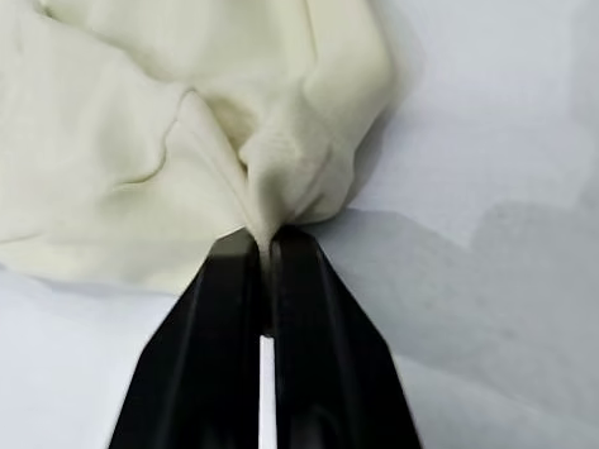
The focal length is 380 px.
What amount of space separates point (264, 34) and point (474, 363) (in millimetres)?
92

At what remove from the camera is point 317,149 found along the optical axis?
0.082 meters

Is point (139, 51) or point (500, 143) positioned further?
point (139, 51)

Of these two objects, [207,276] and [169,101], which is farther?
[169,101]

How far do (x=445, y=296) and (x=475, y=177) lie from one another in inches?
1.06

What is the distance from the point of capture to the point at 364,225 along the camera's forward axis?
9.4 cm

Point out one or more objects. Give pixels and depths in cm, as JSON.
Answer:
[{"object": "T-shirt", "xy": [143, 98], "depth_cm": 11.2}]

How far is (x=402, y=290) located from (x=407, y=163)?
0.098 ft

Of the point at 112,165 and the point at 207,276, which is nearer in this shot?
the point at 207,276

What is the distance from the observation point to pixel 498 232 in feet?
0.267

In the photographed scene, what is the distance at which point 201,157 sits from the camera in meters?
0.097

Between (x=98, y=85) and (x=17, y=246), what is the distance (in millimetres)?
75

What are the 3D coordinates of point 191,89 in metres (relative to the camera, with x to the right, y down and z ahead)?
(-0.028, -0.035, 0.099)

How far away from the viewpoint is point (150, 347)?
63 millimetres

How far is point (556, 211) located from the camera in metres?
0.077

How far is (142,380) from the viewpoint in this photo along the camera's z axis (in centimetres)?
6.0

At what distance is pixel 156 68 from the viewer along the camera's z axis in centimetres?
11.3

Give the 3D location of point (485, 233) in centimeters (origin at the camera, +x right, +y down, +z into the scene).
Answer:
(4.0, 0.2, 8.2)
